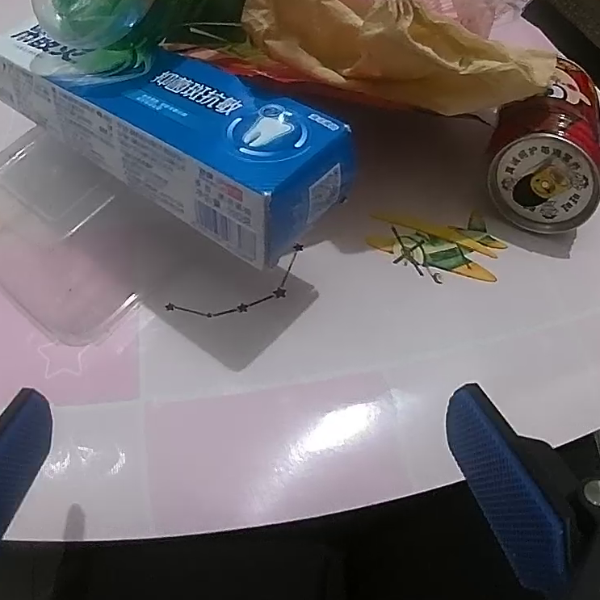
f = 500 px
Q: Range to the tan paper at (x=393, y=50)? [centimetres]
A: around 17.8cm
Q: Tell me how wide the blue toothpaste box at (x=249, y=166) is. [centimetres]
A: around 5.7cm
